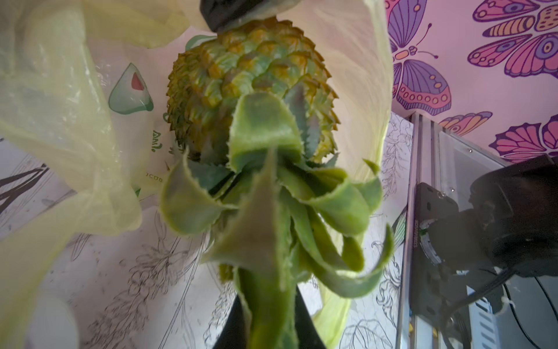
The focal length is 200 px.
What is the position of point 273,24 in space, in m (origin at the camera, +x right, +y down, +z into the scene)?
(0.002, -0.069, 0.099)

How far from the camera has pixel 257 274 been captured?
2.46 inches

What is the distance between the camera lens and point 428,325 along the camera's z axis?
0.235 meters

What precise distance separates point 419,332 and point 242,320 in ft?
0.922

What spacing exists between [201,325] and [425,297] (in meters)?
0.264

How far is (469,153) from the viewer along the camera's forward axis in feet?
1.434

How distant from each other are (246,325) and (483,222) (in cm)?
27.4

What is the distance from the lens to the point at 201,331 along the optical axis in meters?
0.182

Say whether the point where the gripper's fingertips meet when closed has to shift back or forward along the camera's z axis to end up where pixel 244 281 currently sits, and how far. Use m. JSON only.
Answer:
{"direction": "back", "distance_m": 0.030}

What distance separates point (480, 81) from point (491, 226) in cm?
33.7

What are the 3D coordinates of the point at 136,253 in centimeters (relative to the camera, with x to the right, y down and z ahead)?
(-13.5, 7.8, 19.9)

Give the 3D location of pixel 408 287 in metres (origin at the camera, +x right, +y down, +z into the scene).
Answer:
(0.180, 0.141, 0.253)

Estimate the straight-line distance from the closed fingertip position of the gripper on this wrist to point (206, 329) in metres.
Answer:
0.138

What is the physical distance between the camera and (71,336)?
0.160 metres

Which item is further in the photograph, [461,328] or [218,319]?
[461,328]

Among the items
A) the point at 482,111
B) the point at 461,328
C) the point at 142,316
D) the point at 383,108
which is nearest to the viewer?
the point at 383,108

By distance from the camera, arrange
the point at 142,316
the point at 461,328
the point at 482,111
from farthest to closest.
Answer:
the point at 482,111, the point at 461,328, the point at 142,316

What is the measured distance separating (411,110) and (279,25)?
0.510m

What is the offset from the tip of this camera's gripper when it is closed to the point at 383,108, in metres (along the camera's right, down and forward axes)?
(0.069, -0.086, 0.023)

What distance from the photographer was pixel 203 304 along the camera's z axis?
19.2 cm

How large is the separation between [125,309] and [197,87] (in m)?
0.199

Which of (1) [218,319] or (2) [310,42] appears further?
(1) [218,319]

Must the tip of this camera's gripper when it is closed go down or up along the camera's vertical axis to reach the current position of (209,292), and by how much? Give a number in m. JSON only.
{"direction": "down", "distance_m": 0.064}

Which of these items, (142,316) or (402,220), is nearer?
(142,316)

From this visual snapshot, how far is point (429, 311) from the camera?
23.5 centimetres

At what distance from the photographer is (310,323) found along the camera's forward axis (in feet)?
0.206

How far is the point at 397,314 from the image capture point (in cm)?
23.4
